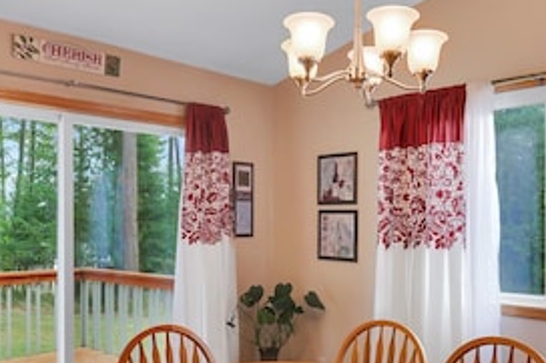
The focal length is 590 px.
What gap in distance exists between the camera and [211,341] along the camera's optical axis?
3649 mm

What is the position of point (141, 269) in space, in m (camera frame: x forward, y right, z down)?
(3.78, -0.83, 0.58)

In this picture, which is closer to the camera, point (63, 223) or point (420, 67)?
point (420, 67)

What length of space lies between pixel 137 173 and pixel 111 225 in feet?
1.22

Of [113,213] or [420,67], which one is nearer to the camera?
[420,67]

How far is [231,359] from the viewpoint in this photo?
381 centimetres

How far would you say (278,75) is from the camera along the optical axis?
166 inches

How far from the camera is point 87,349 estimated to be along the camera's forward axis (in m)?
3.62

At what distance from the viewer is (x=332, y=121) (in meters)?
3.97

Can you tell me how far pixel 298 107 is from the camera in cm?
422

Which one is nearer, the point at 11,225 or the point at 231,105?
the point at 11,225

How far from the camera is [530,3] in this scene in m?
3.04

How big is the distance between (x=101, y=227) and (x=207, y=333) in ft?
3.00

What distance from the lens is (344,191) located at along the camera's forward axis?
386 cm

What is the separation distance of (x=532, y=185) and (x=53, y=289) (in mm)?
2733

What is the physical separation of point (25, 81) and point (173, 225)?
1.23 m

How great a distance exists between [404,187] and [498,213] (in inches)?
21.5

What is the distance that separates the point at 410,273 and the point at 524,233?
2.16 feet

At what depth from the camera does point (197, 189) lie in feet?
12.3

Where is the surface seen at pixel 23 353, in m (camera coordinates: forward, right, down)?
(3.58, -1.51, 1.06)

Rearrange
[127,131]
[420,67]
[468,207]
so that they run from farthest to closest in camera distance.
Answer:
1. [127,131]
2. [468,207]
3. [420,67]

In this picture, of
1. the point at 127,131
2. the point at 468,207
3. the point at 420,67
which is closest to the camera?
the point at 420,67

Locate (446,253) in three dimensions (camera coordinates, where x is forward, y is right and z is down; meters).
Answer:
(3.12, 0.95, 0.40)
